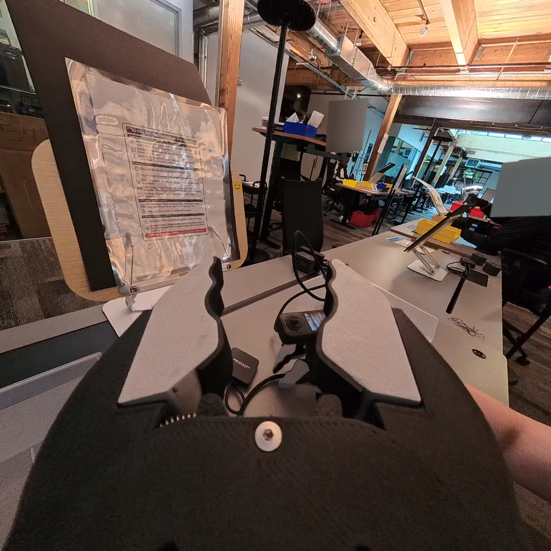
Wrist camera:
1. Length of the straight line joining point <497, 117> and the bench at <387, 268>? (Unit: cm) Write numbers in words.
Five hundred seventy-three centimetres.
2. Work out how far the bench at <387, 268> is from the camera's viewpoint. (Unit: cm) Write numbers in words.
One hundred eighteen centimetres.
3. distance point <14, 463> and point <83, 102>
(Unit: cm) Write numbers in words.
Forty-six centimetres.
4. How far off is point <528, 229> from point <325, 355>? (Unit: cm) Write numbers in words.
Two hundred thirty-six centimetres.
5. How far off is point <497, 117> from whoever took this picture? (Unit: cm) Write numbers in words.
Four hundred forty-two centimetres.
